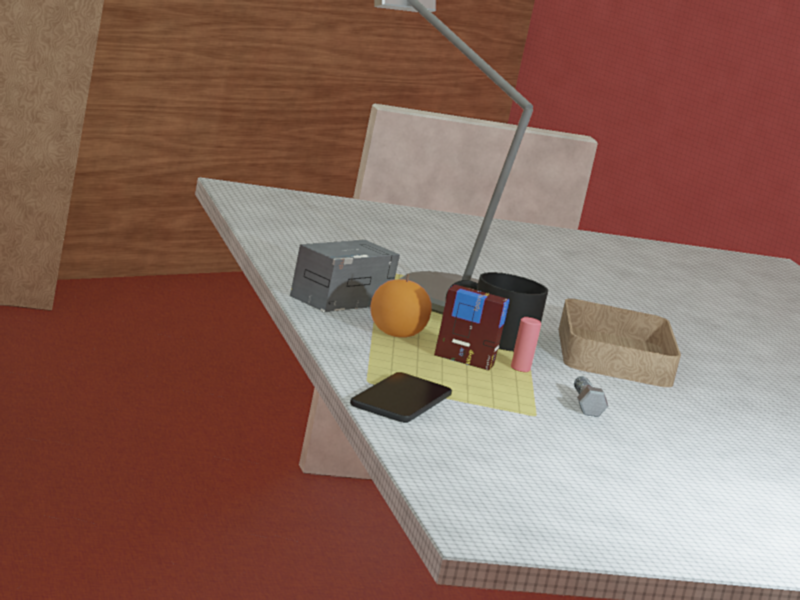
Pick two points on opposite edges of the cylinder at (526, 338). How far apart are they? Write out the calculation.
True size ≈ 6.8 cm
Edge pixels: (519, 371), (531, 318)
Apparent size = √((531 − 519)² + (371 − 318)²) = 54 px
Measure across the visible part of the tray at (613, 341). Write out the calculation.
True size ≈ 17.0 cm
Edge pixels: (558, 330), (680, 355)
Apparent size = √((680 − 558)² + (355 − 330)²) = 125 px
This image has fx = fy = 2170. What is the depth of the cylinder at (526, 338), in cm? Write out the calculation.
Distance from the camera = focal length × true size ÷ apparent size = 2170 × 6.8 ÷ 54 = 273.3 cm
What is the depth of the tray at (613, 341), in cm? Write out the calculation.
Distance from the camera = focal length × true size ÷ apparent size = 2170 × 17.0 ÷ 125 = 295.1 cm
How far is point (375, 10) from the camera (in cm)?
573.1
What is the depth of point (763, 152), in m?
5.611
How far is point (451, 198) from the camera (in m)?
4.247
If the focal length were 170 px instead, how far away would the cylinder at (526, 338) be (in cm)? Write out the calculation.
Distance from the camera = focal length × true size ÷ apparent size = 170 × 6.8 ÷ 54 = 21.4 cm
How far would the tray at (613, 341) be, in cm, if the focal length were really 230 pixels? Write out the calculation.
Distance from the camera = focal length × true size ÷ apparent size = 230 × 17.0 ÷ 125 = 31.3 cm
